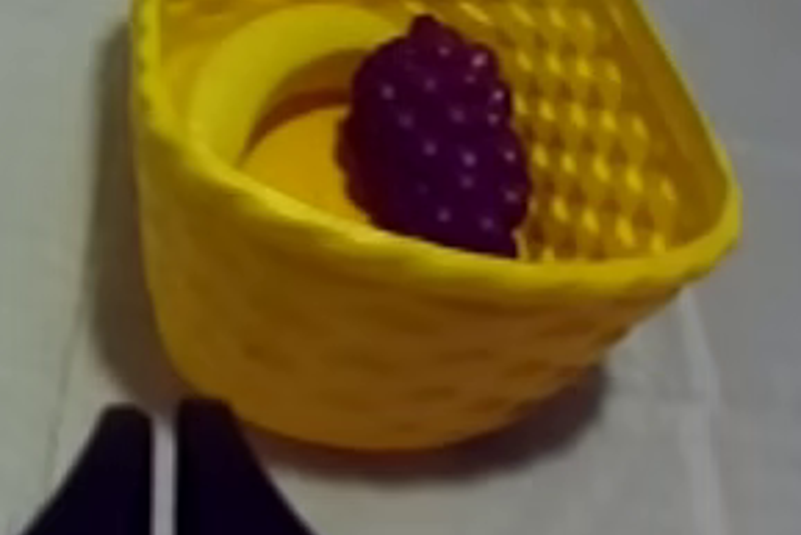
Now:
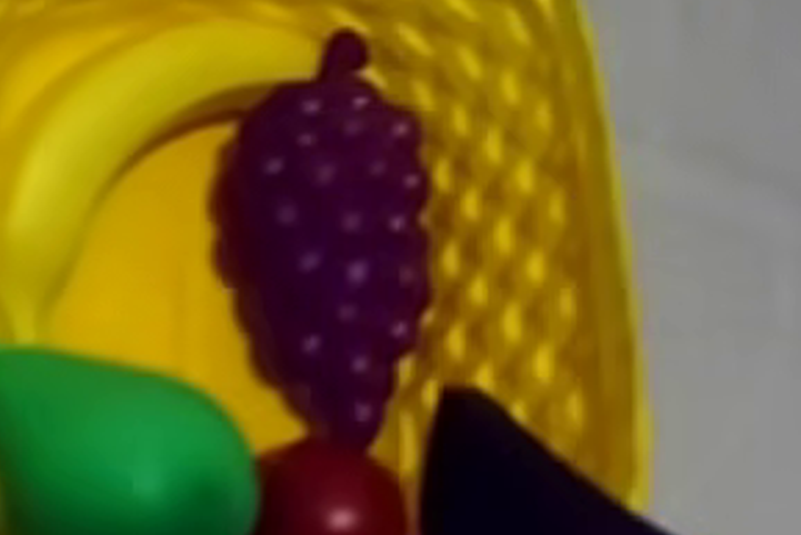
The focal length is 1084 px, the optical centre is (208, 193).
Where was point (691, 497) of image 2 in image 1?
[797, 365]
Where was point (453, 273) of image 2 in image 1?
[544, 163]
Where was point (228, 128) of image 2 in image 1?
[340, 100]
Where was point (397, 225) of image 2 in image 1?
[493, 121]
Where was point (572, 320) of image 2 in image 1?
[646, 136]
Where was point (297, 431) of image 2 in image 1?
hidden
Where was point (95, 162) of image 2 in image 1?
[247, 95]
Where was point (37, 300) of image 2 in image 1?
hidden
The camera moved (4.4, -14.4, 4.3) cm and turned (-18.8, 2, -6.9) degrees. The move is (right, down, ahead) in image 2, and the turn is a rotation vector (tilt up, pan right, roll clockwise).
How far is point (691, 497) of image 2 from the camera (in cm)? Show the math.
Same point in image 1: (797, 365)
Lens distortion: too large to triangulate
Depth by eye ≈ 35.6 cm
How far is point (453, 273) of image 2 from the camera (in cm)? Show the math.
Same point in image 1: (544, 163)
Lens distortion: too large to triangulate
Depth by eye ≈ 32.5 cm
